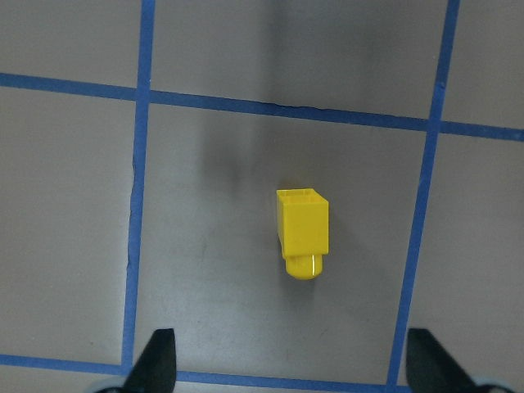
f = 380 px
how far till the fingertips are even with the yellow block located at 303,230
102 millimetres.
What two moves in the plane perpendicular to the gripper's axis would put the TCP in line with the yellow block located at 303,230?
Right: 13 millimetres, then up: 24 millimetres.
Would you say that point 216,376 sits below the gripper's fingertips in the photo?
Yes.
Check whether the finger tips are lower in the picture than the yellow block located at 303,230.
Yes.
